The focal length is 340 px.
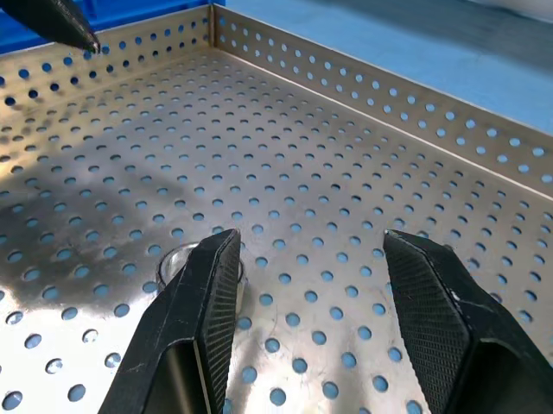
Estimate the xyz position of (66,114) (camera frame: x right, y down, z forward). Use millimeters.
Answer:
(-145, -67, 234)

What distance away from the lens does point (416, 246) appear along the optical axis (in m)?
0.09

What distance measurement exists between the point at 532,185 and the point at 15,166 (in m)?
0.34

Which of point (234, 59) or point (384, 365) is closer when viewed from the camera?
point (384, 365)

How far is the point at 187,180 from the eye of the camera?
0.661 feet

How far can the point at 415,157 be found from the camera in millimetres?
242

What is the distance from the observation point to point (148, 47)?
278 millimetres

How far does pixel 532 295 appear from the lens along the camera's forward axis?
17.4cm

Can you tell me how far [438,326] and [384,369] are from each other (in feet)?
0.27

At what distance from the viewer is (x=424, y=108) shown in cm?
25.4

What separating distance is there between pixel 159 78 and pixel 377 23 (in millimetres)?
303

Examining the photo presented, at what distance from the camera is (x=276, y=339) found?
0.14 metres

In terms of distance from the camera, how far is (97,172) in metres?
0.20

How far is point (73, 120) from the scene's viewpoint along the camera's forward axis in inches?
9.06

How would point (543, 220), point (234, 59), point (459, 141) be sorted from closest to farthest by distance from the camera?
point (543, 220), point (459, 141), point (234, 59)

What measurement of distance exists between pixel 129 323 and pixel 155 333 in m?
0.09

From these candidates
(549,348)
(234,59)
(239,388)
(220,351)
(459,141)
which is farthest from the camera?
(234,59)

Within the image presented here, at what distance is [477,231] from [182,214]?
17.1 cm

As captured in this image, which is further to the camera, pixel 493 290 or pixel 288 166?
pixel 288 166

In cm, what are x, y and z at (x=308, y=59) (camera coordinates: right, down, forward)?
(3.1, -13.0, 29.0)

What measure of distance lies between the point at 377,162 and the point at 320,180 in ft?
0.16

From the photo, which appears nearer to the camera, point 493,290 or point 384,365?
point 384,365

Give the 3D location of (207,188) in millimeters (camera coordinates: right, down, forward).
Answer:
(-38, -13, 199)
